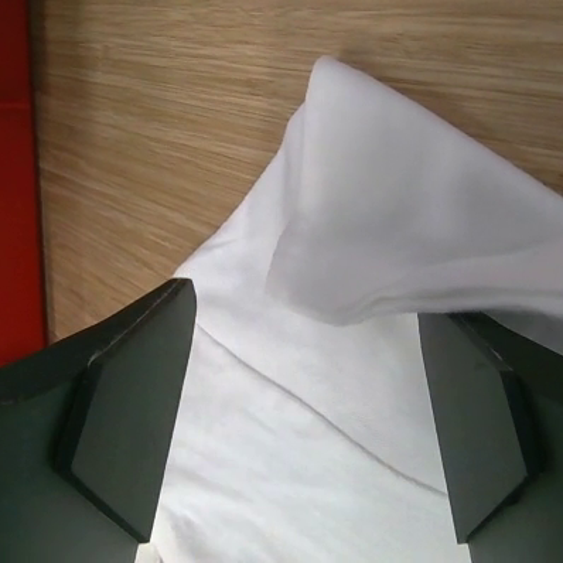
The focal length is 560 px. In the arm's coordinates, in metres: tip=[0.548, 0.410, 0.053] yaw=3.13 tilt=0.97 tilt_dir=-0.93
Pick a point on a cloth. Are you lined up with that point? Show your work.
Cloth: pixel (382, 217)
Going straight down, the gripper lands at: (344, 277)
Offset right in the image ≈ 0.014 m
Offset up in the image ≈ 0.019 m
Image right, in the arm's axes = (cos(yaw), sin(yaw)) = (cos(3.13), sin(3.13)) = (-1.000, 0.012)
Image up, in the arm's axes = (-sin(yaw), cos(yaw)) = (-0.012, -1.000)
Move = offset right × image right + offset up × image up = 0.014 × (-1.000, 0.012) + 0.019 × (-0.012, -1.000) = (-0.014, -0.019) m
Goal = tip + move = (0.548, 0.410) + (-0.014, -0.019) = (0.534, 0.391) m
Length of the move = √((-0.014)² + (-0.019)²) = 0.024 m
Lined up (within 0.02 m)? 0.024 ≥ 0.02, so no
